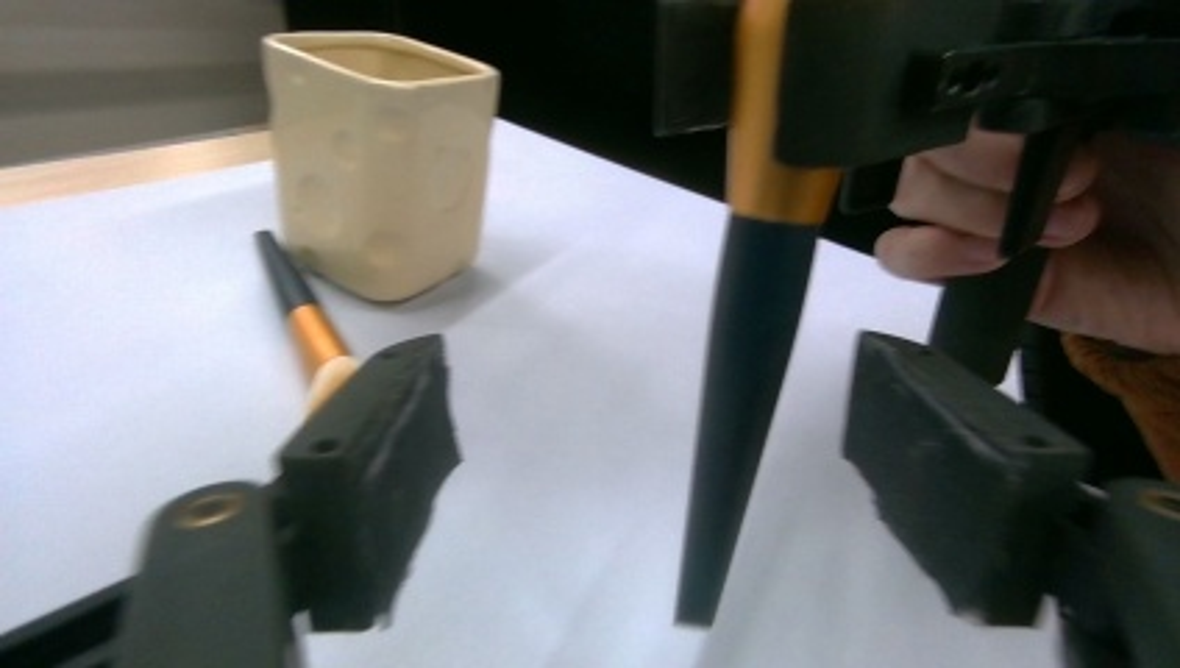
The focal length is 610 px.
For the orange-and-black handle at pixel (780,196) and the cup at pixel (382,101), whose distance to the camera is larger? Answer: The cup.
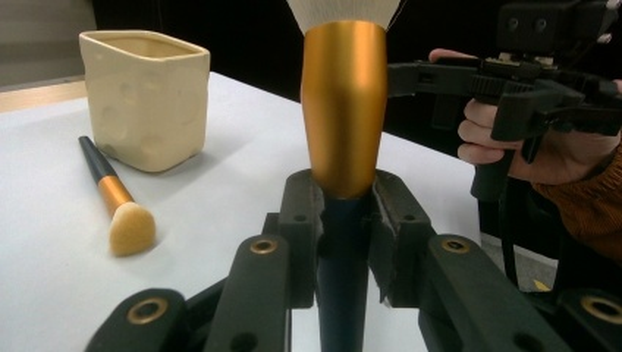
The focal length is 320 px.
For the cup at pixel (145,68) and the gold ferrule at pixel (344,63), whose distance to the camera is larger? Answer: The cup.
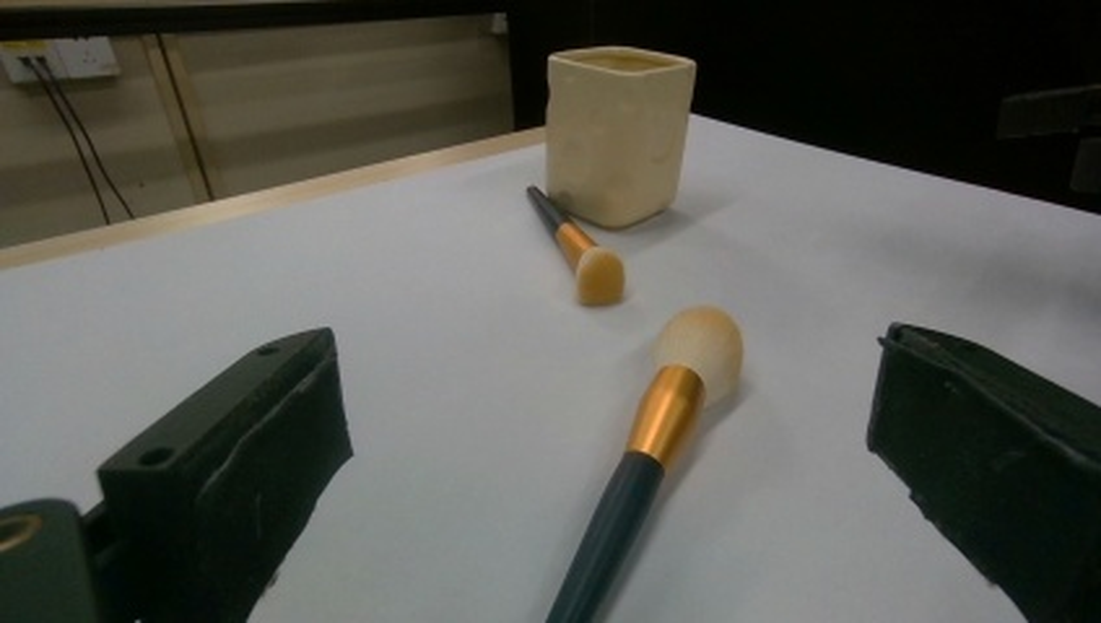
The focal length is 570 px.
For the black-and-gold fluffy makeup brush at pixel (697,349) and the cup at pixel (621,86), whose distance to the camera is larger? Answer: The cup.
